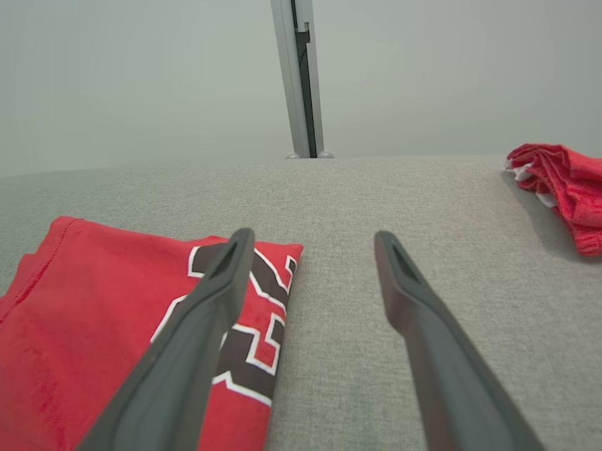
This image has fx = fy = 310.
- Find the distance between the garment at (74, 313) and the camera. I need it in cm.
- 17.6 centimetres
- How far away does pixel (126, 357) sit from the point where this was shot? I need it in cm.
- 15.6 centimetres
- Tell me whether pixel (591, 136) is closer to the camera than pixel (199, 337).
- no
